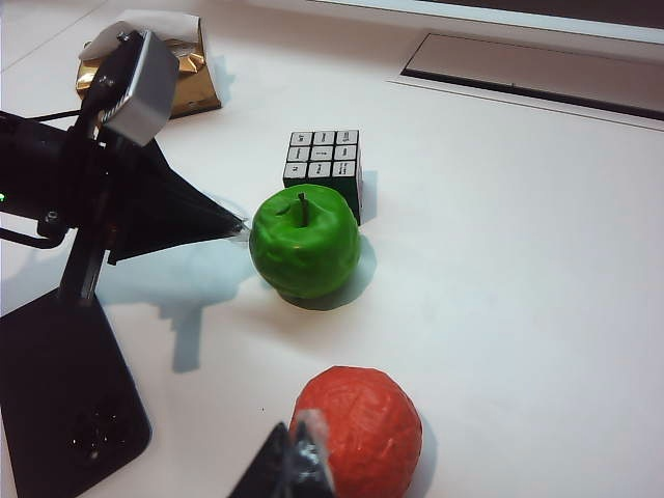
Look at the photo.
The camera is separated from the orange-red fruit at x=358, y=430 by twenty-three centimetres.
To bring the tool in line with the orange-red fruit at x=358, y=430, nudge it right.
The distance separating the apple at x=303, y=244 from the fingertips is twenty-one centimetres.
